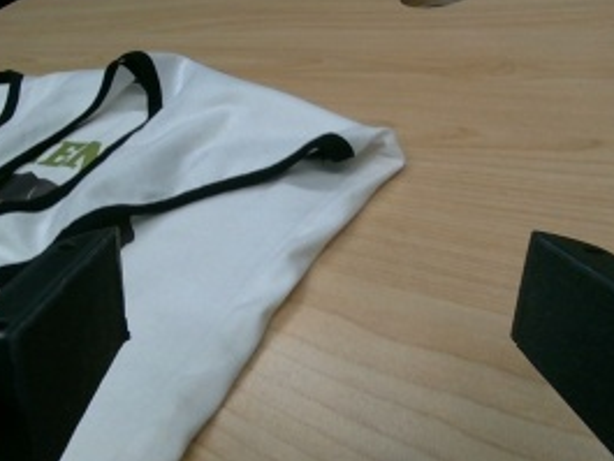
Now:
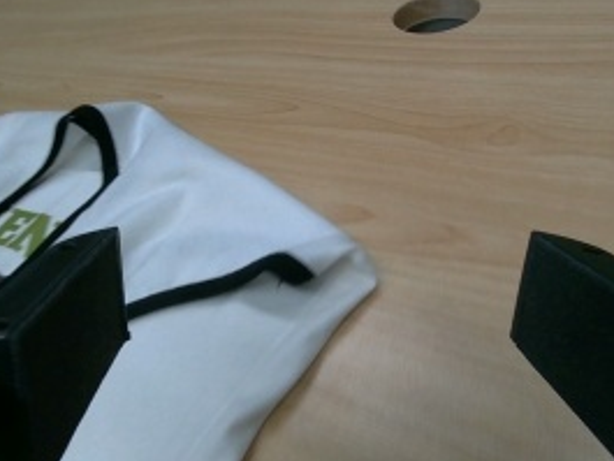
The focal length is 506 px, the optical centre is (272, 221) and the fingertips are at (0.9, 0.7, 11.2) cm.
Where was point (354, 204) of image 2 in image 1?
[379, 119]
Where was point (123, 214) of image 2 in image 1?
[172, 131]
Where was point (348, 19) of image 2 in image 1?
[360, 1]
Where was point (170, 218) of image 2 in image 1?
[216, 132]
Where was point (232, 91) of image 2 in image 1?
[260, 53]
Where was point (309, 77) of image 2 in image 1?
[329, 40]
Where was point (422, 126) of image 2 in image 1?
[432, 66]
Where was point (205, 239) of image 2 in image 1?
[250, 145]
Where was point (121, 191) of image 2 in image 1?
[169, 115]
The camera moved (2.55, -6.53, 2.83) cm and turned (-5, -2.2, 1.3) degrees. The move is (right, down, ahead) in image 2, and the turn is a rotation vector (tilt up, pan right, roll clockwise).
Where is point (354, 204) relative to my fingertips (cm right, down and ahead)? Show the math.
Match in image 1: (379, 119)
Lens distortion: small
With the camera's turn undone = (379, 119) rotated by (5, 2.2, -1.3) degrees = (399, 68)
Parallax in y = 68 - 204 = -136 px
Pixels from centre = 68 - 221 = -153 px
Depth = (focal length · move down - pixels from centre · move ahead) / parallax = (506 · (-6.53) - (-153) · 2.83) / (-136) = (-3304.18 - (-432.99)) / (-136) = -2871.19 / (-136) = 21.1 cm
Right of the camera = (x - centre x) · depth / focal length = (354 - 272) · 21.1 / 506 = 3.4 cm
Down from the camera = (y - centre y) · depth / focal length = (204 - 221) · 21.1 / 506 = -0.7 cm
Offset = (right, down, depth) - fingertips = (3.4, -0.7, 21.1) - (0.9, 0.7, 11.2) = (2.5, -1.4, 9.9) cm
Between the fingers? no
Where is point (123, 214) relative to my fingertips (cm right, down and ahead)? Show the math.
Match in image 1: (172, 131)
Lens distortion: small
With the camera's turn undone = (172, 131) rotated by (5, 2.2, -1.3) degrees = (188, 88)
Parallax in y = 88 - 214 = -126 px
Pixels from centre = 88 - 221 = -133 px
Depth = (focal length · move down - pixels from centre · move ahead) / parallax = (506 · (-6.53) - (-133) · 2.83) / (-126) = (-3304.18 - (-376.39)) / (-126) = -2927.79 / (-126) = 23.2 cm
Right of the camera = (x - centre x) · depth / focal length = (123 - 272) · 23.2 / 506 = -6.8 cm
Down from the camera = (y - centre y) · depth / focal length = (214 - 221) · 23.2 / 506 = -0.3 cm
Offset = (right, down, depth) - fingertips = (-6.8, -0.3, 23.2) - (0.9, 0.7, 11.2) = (-7.7, -1.0, 12.0) cm
Between the fingers? no
